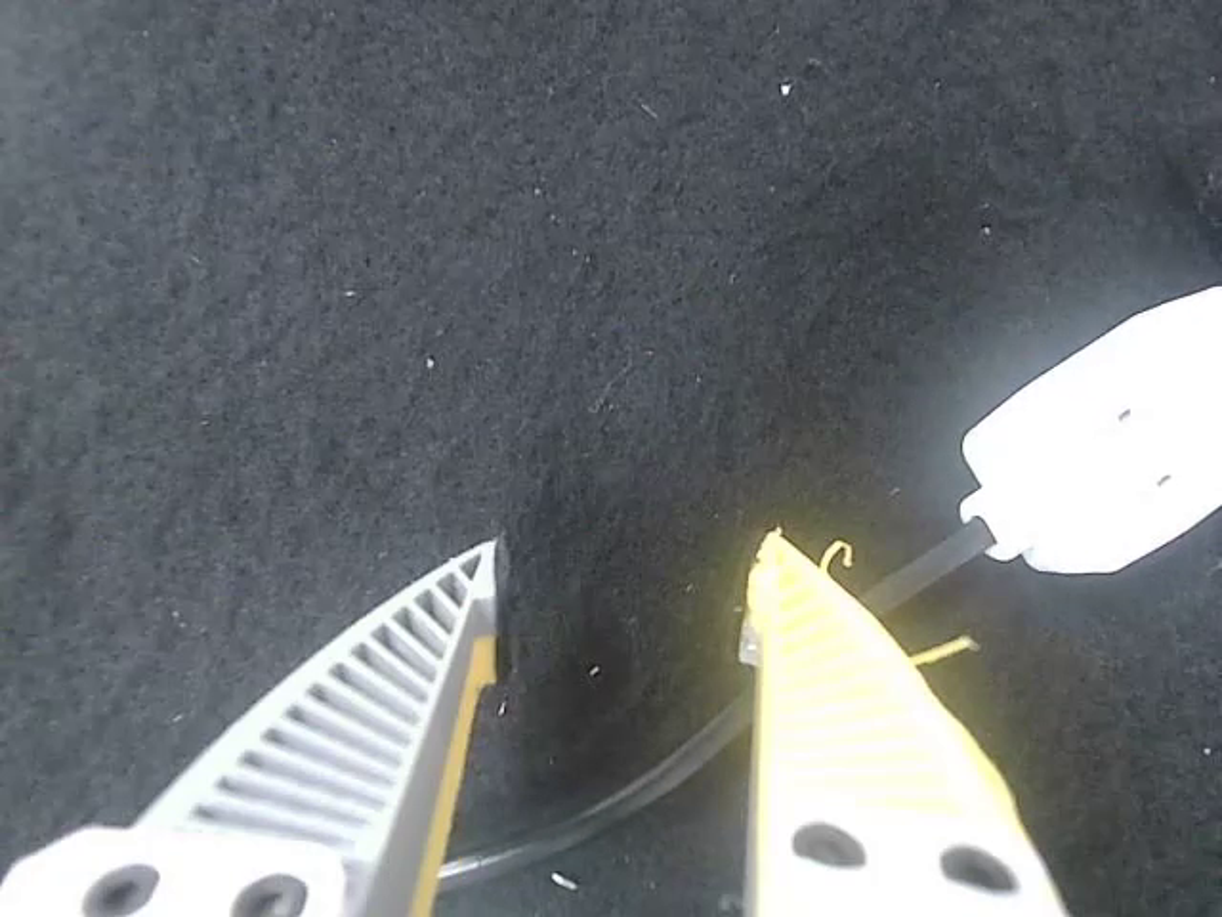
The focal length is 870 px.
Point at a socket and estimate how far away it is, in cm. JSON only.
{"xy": [1108, 461], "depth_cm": 14.4}
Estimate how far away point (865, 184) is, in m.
0.164
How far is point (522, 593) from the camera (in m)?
0.143
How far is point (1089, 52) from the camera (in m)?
0.175
